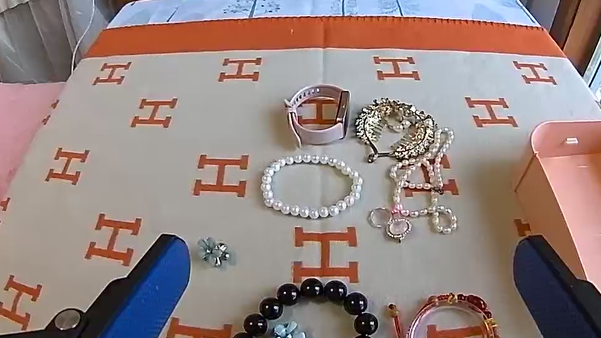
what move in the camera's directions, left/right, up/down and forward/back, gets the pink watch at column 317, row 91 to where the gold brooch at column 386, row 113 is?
Right by 2.6 in / down by 0.9 in / back by 0.5 in.
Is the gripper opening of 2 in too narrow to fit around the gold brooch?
Yes.
